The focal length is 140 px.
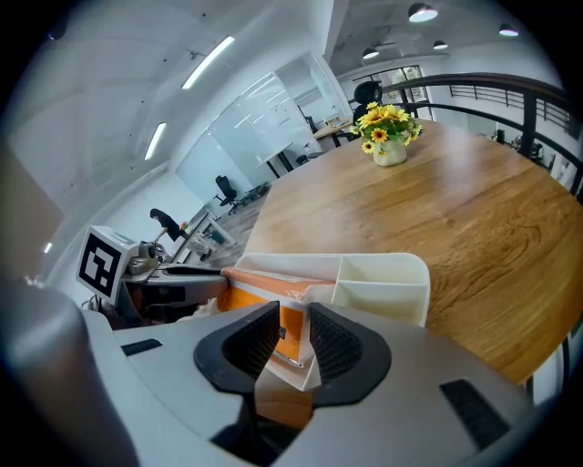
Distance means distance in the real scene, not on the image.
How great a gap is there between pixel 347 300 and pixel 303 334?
5.0 centimetres

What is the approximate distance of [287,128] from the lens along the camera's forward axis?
8.899ft

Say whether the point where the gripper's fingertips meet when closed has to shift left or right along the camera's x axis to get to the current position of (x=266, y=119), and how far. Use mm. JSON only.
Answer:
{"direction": "left", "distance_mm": 595}

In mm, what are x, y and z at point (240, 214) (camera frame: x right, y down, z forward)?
(-1367, -534, 3499)

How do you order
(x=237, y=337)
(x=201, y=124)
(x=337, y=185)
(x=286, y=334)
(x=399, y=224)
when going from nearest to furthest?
(x=237, y=337), (x=286, y=334), (x=399, y=224), (x=337, y=185), (x=201, y=124)

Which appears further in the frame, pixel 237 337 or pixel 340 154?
pixel 340 154

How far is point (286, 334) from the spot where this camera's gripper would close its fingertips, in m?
0.035

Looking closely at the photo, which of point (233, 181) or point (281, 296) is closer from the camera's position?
point (281, 296)

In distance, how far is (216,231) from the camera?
8.935 feet

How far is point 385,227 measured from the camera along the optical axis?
22.6 centimetres

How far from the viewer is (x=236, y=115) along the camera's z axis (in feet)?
8.299

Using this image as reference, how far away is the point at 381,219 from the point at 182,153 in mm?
5177

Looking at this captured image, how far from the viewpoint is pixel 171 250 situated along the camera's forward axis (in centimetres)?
146.5

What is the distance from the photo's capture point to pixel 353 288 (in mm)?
104

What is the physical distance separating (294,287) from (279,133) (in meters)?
3.649

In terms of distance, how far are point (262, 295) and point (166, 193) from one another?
515.8cm

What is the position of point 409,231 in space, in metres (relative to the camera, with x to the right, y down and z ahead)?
(0.198, -0.006, 0.192)

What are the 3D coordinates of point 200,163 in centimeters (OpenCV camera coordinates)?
(-273.2, -212.4, 339.3)

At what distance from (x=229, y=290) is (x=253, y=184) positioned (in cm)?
408.0

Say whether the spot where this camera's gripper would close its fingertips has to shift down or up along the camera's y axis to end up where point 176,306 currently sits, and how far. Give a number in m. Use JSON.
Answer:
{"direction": "down", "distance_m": 0.026}

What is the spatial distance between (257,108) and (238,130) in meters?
0.714

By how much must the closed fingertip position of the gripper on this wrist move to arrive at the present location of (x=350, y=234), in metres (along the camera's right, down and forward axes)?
(0.122, -0.053, 0.156)

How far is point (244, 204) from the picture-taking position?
392.4cm

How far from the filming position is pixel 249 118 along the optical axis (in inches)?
101.73

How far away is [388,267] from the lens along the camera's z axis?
10.9 centimetres

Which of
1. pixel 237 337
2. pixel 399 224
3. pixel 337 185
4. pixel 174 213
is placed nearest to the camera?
pixel 237 337

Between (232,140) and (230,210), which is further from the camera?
(230,210)
